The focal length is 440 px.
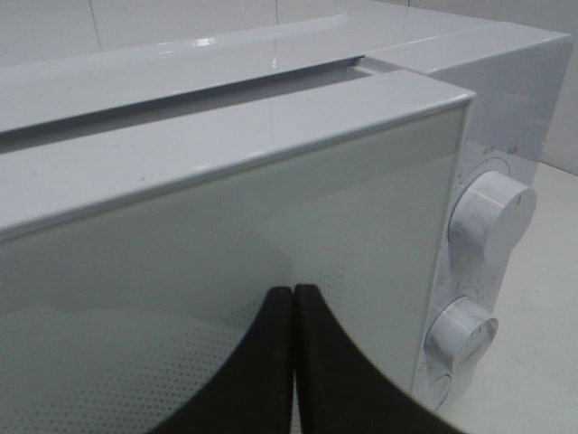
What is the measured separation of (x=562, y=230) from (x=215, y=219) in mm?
566

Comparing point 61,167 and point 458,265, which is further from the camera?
point 458,265

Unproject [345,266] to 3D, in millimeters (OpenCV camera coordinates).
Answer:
(18, 22, 139)

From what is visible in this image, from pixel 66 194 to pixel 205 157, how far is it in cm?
2.9

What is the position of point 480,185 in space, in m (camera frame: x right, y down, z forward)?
(0.091, -0.005, 0.212)

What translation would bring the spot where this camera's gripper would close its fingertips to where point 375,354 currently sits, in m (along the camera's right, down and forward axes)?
(0.036, 0.033, 0.062)

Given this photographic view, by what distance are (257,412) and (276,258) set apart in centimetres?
5.6

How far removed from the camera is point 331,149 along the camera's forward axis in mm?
114

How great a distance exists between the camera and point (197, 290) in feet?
0.36

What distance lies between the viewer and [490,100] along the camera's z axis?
7.53 inches

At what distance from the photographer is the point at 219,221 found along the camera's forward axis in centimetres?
10.4

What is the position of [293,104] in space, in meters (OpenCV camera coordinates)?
(0.002, -0.026, 0.126)

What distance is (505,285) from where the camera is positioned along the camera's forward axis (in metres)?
0.47

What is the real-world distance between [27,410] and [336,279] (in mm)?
86

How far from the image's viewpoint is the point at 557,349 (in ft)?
1.32

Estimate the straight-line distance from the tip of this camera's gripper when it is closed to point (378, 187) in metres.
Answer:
0.04

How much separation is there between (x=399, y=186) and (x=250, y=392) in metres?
0.08

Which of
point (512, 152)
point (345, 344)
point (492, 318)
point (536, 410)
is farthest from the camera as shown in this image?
point (536, 410)

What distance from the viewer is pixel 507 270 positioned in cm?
49.1

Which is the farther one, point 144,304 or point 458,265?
point 458,265

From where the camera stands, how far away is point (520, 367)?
15.28 inches

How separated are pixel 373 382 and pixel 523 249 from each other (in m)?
0.52

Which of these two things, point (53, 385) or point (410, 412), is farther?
point (53, 385)

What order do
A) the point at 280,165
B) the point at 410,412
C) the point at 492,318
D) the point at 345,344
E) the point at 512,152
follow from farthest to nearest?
1. the point at 492,318
2. the point at 512,152
3. the point at 280,165
4. the point at 345,344
5. the point at 410,412

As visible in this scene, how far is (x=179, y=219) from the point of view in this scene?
0.10m

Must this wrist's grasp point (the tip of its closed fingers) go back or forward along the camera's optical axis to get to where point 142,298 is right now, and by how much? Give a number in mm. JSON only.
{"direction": "back", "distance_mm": 19}

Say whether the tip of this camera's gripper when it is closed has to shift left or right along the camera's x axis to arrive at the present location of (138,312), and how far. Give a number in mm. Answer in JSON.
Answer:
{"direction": "left", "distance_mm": 34}
